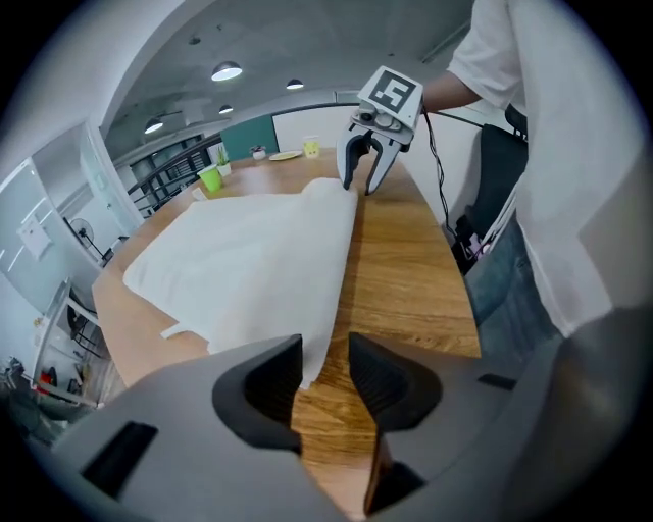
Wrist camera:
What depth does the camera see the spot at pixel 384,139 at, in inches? 7.9
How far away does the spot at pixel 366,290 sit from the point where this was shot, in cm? 15.6
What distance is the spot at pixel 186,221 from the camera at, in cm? 31.5
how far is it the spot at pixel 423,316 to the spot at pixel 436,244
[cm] 11.7
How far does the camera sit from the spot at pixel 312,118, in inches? 23.5
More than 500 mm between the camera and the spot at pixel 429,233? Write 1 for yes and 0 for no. 0
